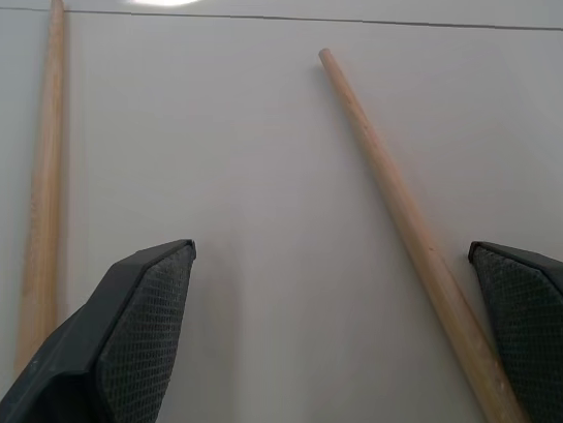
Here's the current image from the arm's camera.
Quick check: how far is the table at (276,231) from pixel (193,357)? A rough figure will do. ~4cm.
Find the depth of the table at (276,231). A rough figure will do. ~11cm.
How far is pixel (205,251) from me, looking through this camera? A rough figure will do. ~11cm.
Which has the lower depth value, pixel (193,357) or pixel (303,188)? Pixel (193,357).
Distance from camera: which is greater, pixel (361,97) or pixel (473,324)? Pixel (361,97).
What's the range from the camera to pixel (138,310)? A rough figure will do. ~7cm.
